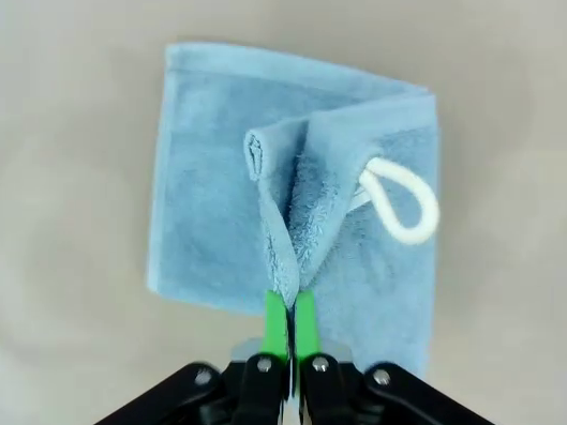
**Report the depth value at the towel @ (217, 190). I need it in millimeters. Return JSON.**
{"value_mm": 259}

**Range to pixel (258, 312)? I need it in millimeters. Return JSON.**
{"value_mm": 281}

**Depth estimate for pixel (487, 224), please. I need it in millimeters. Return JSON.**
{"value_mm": 271}

